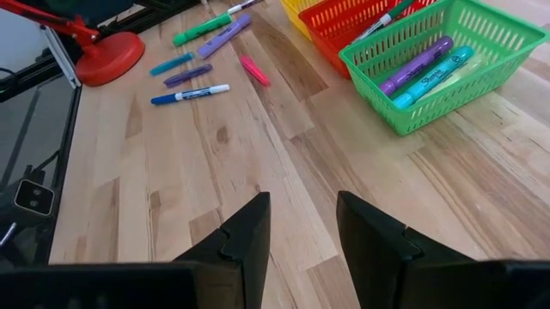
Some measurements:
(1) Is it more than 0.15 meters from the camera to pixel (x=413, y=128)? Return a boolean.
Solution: true
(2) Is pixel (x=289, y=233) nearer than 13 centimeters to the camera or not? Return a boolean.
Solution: false
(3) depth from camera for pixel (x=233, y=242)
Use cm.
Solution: 6.6 centimeters
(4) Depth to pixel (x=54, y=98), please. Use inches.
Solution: 22.8 inches
